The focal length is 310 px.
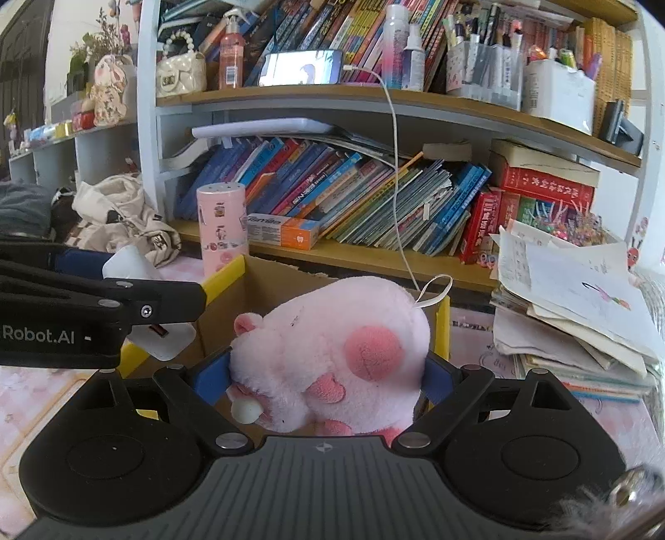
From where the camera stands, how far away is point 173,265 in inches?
22.99

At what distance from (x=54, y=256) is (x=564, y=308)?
0.460 meters

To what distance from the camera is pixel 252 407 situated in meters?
0.108

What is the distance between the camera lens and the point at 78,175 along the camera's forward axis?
0.720m

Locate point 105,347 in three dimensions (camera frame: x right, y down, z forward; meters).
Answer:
(-0.062, 0.020, 0.072)

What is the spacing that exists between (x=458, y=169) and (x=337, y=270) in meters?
0.305

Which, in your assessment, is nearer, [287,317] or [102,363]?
[102,363]

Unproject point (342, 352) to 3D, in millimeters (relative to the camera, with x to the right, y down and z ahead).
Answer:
(7, 26, 105)

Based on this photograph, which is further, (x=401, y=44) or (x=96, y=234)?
(x=96, y=234)

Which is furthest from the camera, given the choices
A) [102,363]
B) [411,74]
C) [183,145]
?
[183,145]

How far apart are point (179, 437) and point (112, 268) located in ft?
0.418

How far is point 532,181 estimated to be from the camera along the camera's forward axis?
0.453 m

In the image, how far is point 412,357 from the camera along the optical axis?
0.107m

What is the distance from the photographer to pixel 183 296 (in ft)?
0.417

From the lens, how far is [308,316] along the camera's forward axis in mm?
116

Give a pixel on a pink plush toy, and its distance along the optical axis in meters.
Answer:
(332, 353), 0.106 meters

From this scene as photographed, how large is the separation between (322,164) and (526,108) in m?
0.375

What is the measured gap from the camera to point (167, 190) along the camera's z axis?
625mm
